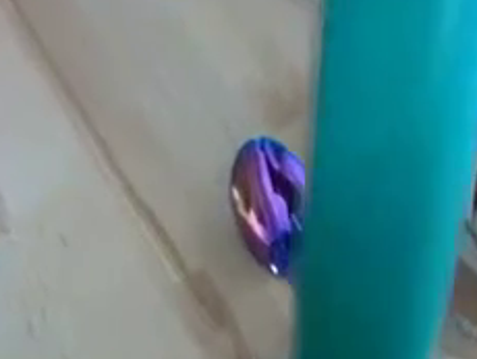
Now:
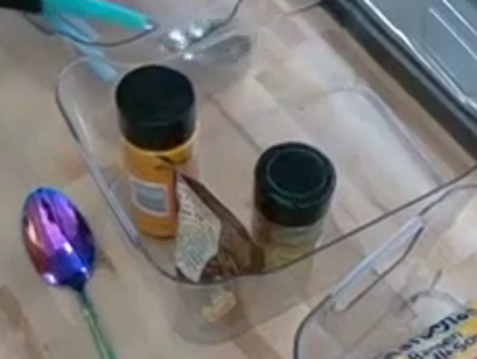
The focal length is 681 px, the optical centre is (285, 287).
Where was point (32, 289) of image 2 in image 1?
[239, 276]
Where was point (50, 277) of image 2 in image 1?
[268, 263]
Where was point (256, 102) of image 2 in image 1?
out of view
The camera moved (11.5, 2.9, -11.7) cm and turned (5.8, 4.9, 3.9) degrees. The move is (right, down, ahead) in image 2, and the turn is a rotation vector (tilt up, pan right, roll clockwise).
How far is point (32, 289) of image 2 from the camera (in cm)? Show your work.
Same point in image 1: (239, 276)
Lens distortion: small
Without the rotation = (239, 276) rotated by (-5.8, -4.9, -3.9) degrees = (181, 350)
Shift in x = 181 - 32 = 149 px
Pixels from centre = 181 - 285 = -104 px
Depth = (focal length · move right - pixels from centre · move ahead) / shift = (681 · 11.5 - (-104) · (-11.7)) / 149 = (7831.5 - 1216.8) / 149 = 6614.7 / 149 = 44.4 cm
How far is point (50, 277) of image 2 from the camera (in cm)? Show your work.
Same point in image 1: (268, 263)
Lens distortion: small
Without the rotation = (268, 263) rotated by (-5.8, -4.9, -3.9) degrees = (210, 335)
Shift in x = 210 - 50 = 160 px
Pixels from centre = 210 - 285 = -75 px
Depth = (focal length · move right - pixels from centre · move ahead) / shift = (681 · 11.5 - (-75) · (-11.7)) / 160 = (7831.5 - 877.5) / 160 = 6954 / 160 = 43.5 cm
